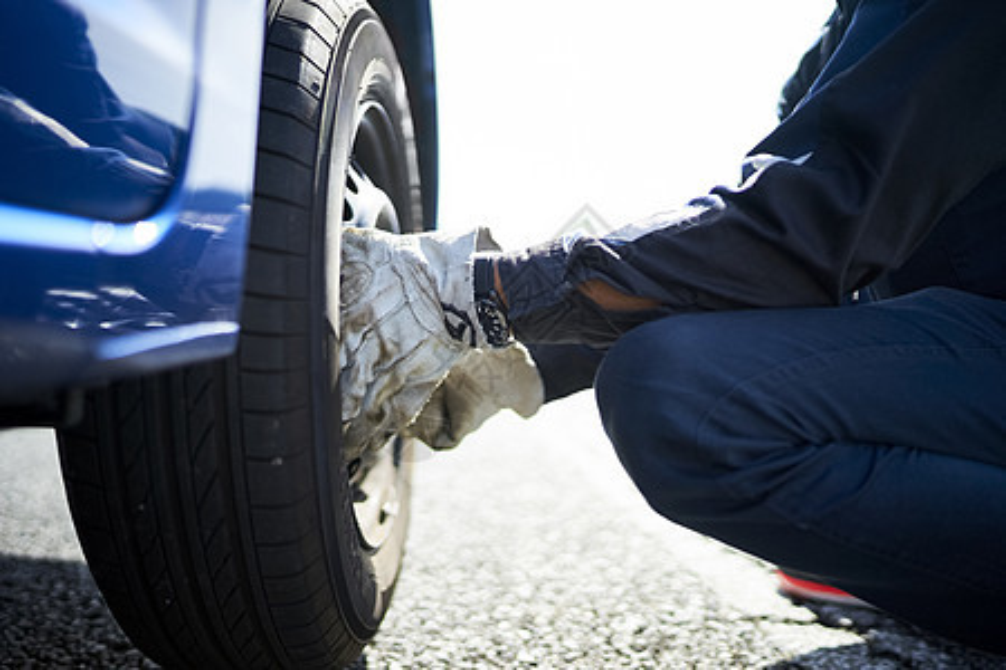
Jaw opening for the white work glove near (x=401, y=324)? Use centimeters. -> Something like 11.1 cm.
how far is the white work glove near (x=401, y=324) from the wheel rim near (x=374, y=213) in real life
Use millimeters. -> Approximately 148 mm.
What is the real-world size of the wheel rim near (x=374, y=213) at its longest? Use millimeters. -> 420 mm end to end.
